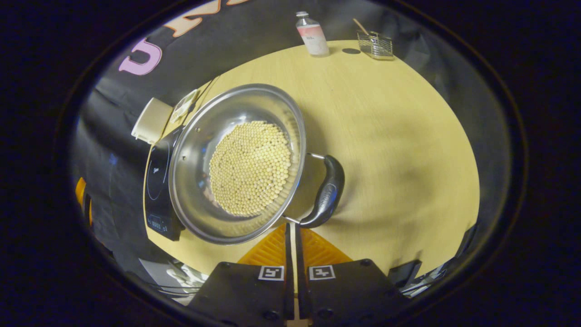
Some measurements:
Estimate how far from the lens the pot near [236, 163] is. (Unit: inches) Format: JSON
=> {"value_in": 10.2}
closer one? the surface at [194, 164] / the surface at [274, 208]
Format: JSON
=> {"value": "surface at [274, 208]"}
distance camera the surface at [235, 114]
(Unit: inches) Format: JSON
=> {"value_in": 10.4}
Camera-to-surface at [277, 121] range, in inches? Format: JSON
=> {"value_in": 9.4}
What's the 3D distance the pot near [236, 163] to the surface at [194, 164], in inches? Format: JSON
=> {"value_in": 4.2}
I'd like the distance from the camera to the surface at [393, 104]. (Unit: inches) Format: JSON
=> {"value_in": 7.7}
